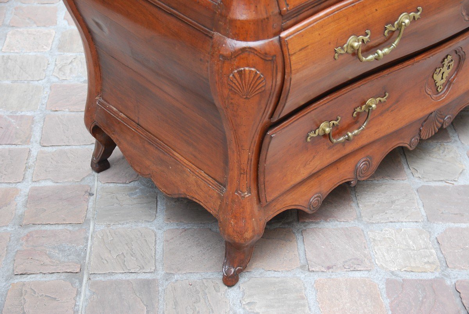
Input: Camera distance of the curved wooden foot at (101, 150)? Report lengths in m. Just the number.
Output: 1.93
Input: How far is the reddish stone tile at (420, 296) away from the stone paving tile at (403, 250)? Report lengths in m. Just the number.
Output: 0.12
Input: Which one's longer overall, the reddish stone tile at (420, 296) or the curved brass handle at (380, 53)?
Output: curved brass handle
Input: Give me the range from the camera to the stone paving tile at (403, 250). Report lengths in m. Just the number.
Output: 1.79
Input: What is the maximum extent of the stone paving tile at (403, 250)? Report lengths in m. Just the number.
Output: 0.15
